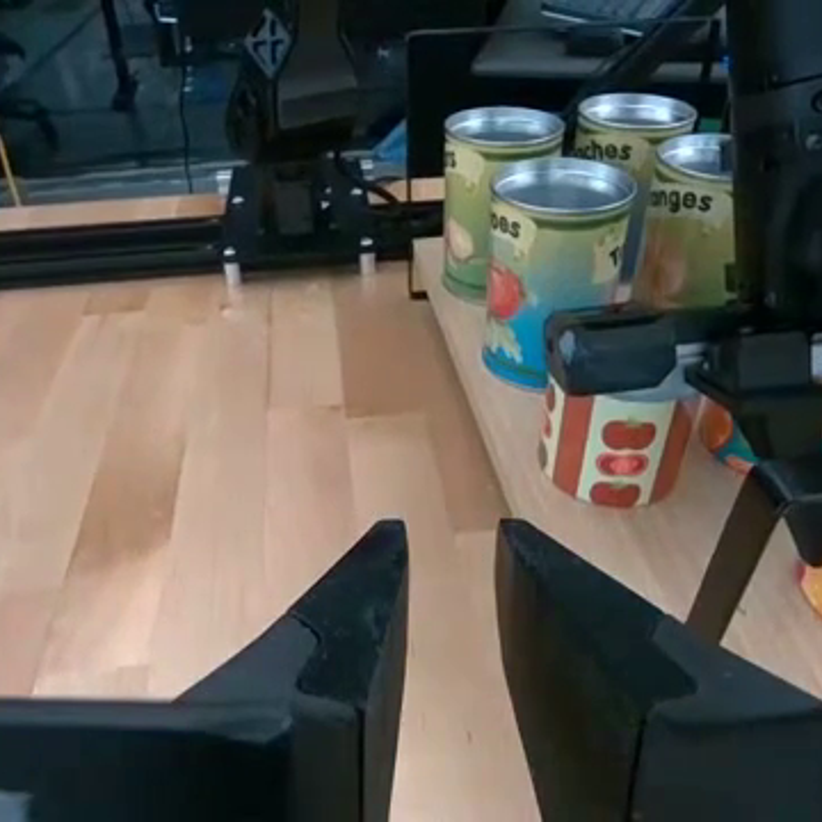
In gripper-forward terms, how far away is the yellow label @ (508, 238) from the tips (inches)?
10.0 in
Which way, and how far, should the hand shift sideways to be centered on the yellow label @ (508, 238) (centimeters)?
right by 4.9 cm
